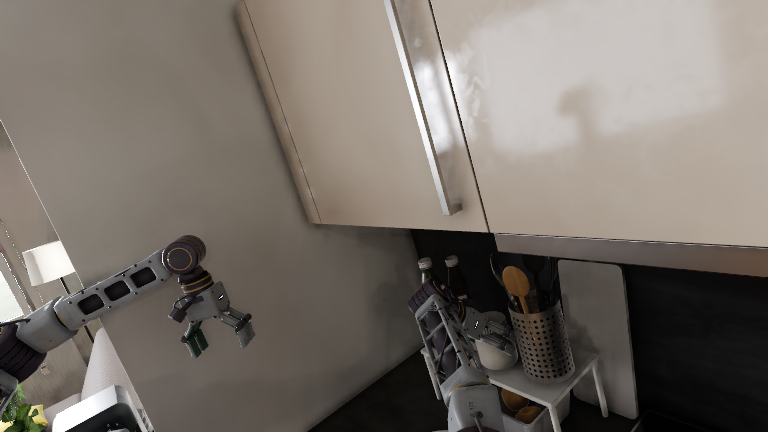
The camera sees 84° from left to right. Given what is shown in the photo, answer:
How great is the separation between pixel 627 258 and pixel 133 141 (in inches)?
40.36

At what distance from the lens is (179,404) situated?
1.052 m

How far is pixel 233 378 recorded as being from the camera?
44.37 inches

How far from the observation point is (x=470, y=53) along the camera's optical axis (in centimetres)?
59.2

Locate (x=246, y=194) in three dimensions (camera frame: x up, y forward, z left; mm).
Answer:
(58, 1142, 369)

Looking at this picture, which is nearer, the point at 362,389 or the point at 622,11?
the point at 622,11

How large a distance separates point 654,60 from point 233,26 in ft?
3.352

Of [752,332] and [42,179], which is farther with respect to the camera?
[42,179]

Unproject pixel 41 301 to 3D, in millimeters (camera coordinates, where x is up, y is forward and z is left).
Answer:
(-749, 3727, 3002)

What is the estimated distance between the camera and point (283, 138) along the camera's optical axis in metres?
1.172

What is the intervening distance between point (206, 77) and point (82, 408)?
1.059 meters

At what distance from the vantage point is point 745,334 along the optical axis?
0.769 metres

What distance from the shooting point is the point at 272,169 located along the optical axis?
1.183 metres

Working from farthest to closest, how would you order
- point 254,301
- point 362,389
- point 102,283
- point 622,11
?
point 362,389
point 254,301
point 102,283
point 622,11

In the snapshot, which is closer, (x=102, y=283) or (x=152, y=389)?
(x=102, y=283)

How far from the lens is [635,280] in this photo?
894 mm

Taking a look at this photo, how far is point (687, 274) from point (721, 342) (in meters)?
0.143

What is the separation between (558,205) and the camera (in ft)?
1.878

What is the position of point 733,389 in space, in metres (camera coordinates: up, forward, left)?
(-0.335, 0.821, -0.675)

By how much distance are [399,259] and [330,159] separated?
0.544 m

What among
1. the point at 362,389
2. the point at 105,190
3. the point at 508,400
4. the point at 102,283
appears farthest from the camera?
the point at 362,389

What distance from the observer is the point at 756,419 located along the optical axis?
808 millimetres

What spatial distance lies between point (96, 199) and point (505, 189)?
0.883 metres
